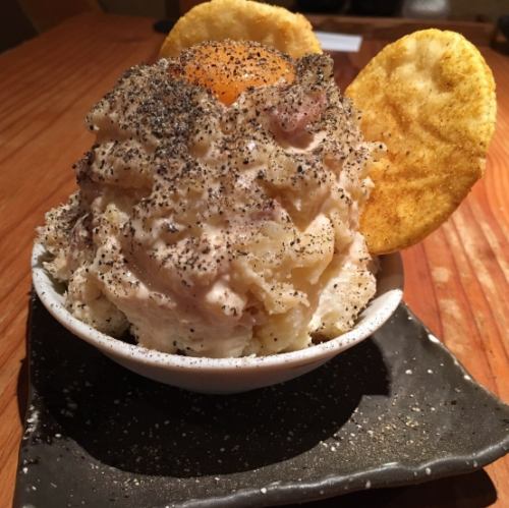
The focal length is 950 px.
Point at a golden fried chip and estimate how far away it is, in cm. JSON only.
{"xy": [423, 133], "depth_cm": 34.1}
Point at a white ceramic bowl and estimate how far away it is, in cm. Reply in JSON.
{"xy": [227, 369], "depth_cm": 29.4}
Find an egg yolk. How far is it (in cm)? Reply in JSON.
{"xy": [235, 67], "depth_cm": 33.3}
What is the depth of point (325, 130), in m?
0.32
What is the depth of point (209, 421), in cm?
32.3
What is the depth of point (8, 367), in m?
0.35
